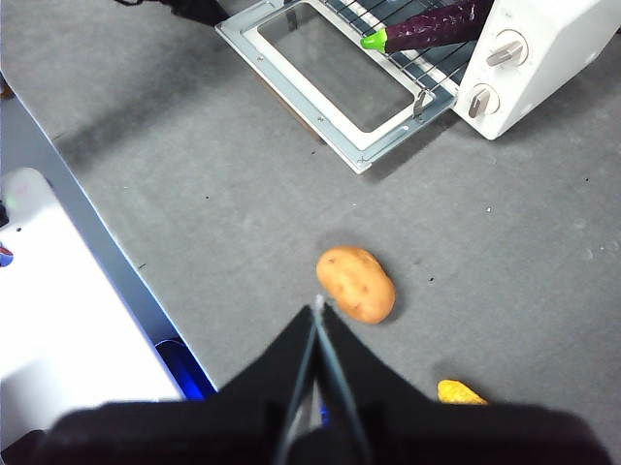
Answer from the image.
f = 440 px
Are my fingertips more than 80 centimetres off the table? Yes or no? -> no
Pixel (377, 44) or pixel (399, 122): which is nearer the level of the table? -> pixel (399, 122)
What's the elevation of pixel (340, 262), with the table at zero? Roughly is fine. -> ~5 centimetres
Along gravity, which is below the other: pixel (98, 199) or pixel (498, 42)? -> pixel (98, 199)
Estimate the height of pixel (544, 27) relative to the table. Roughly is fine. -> ~19 centimetres
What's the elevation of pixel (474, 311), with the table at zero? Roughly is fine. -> ~0 centimetres
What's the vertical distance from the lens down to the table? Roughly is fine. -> ~48 centimetres
